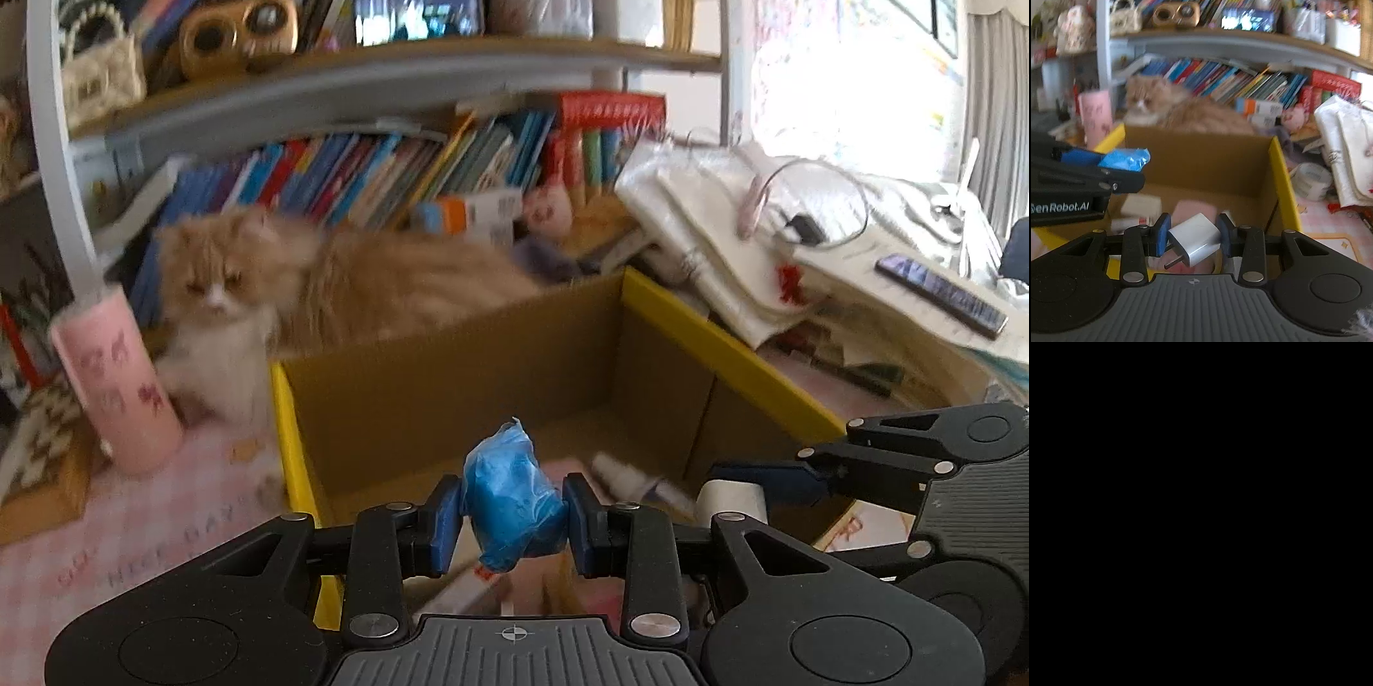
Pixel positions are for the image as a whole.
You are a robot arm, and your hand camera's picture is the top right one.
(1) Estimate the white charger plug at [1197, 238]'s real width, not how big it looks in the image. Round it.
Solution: about 0.03 meters
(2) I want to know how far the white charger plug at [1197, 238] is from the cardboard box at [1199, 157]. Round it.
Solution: about 0.21 meters
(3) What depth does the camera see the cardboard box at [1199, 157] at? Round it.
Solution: about 0.31 meters
